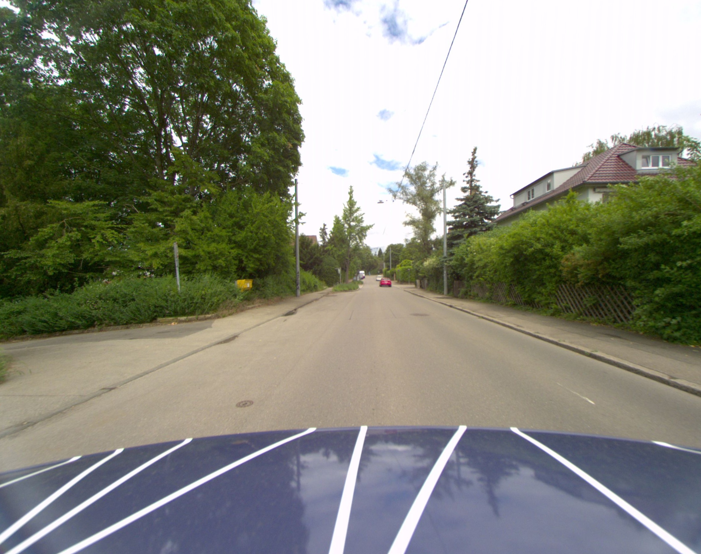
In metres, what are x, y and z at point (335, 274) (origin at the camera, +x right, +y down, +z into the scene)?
(-2.56, -0.38, 54.33)

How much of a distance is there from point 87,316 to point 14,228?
5.18 meters

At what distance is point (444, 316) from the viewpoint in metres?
12.3

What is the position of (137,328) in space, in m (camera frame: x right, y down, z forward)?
(-7.43, 1.80, 10.65)

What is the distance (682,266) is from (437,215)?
1285 inches

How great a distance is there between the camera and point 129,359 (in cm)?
662

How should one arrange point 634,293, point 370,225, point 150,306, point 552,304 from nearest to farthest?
point 634,293 < point 552,304 < point 150,306 < point 370,225

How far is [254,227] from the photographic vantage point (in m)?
14.1

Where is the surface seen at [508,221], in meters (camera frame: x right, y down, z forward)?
(16.33, -5.71, 29.36)

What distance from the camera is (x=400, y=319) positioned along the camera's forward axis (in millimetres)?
11164

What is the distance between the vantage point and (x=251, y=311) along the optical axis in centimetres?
1446

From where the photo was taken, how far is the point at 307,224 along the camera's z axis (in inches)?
634

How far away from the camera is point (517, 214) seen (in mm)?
26456

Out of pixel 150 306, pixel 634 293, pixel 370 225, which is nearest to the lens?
pixel 634 293

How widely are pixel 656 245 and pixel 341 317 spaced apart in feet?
31.8

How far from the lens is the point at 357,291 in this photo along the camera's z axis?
31.5m

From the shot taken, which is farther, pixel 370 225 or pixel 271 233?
pixel 370 225

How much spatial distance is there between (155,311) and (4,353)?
144 inches

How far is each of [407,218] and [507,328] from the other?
104 feet

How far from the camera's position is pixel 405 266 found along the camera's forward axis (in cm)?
5349

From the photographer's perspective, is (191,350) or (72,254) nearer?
(191,350)

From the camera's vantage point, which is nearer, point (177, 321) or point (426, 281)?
point (177, 321)

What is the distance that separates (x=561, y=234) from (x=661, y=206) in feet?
15.6
